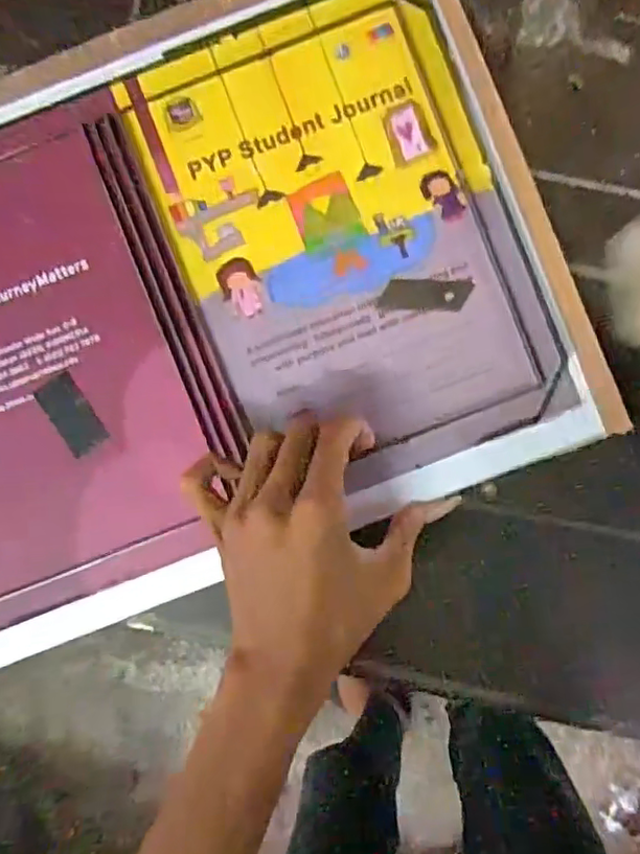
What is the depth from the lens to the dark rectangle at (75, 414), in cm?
36.4
